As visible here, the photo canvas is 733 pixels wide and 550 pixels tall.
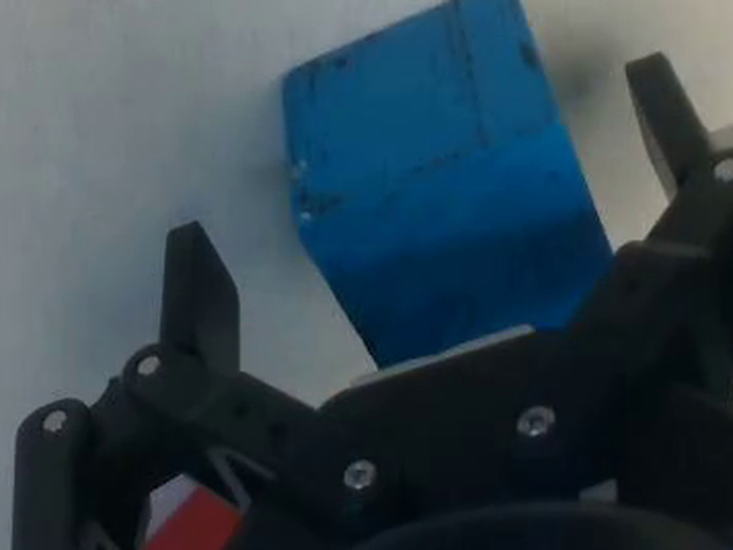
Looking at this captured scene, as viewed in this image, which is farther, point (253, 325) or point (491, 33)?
point (253, 325)

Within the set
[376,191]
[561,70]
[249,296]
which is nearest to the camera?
[376,191]

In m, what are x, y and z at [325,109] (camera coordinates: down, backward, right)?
(-0.031, -0.237, -0.008)

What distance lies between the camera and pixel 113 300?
29.0 centimetres

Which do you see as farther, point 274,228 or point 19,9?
point 274,228

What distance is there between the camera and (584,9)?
0.252 m

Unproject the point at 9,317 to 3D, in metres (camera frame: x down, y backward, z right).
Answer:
(0.010, -0.290, -0.084)

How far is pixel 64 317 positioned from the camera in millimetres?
292

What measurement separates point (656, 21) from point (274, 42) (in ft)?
0.247

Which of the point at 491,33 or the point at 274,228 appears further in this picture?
the point at 274,228

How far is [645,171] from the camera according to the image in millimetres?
281

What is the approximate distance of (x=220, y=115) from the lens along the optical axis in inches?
10.19

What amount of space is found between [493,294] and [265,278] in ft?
0.252

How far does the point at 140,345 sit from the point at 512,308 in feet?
0.353

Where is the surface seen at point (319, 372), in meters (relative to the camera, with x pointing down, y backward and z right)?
(0.025, -0.313, -0.012)

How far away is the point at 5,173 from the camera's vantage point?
0.262m

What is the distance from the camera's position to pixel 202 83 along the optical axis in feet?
0.830

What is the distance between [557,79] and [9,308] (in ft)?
0.439

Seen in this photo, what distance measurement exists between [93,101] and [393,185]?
0.244 ft

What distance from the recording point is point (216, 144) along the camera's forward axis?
0.864ft

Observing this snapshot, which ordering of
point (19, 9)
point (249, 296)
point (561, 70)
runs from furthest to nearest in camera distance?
point (249, 296) → point (561, 70) → point (19, 9)

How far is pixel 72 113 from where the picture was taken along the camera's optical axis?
0.254m
